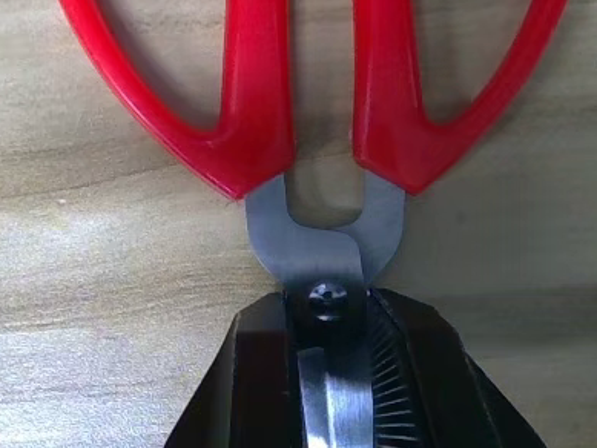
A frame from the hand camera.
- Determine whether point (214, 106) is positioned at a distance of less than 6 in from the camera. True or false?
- True
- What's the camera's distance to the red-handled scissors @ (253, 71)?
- 100 mm
